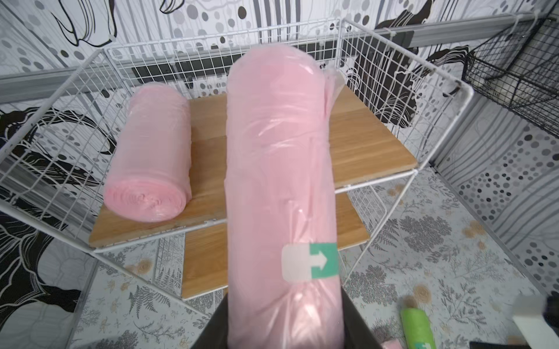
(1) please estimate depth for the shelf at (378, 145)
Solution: 206 millimeters.
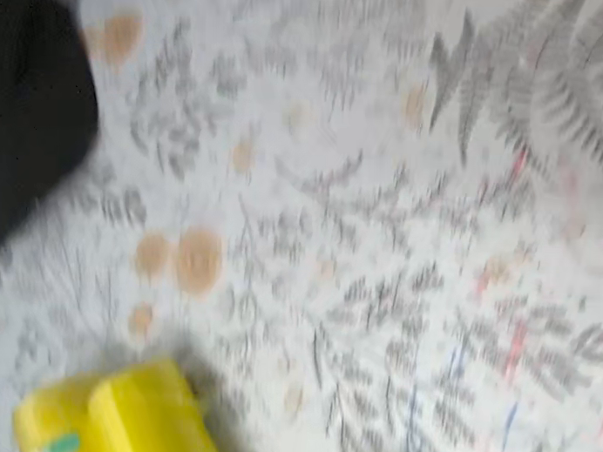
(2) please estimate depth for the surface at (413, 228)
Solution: 295 millimeters.
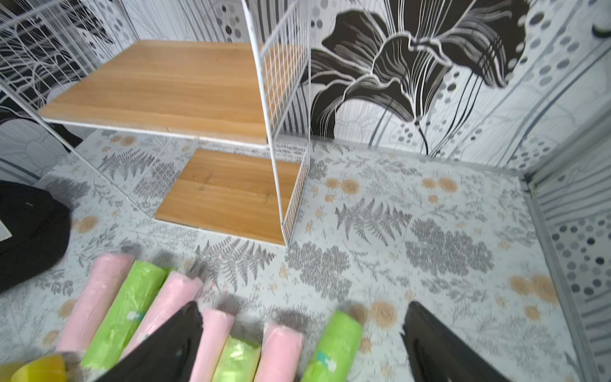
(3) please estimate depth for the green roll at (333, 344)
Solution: 295 millimeters.
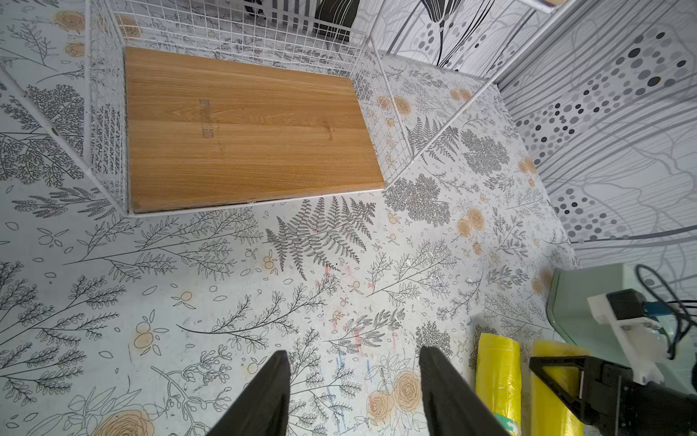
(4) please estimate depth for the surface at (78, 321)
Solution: 197 millimeters.
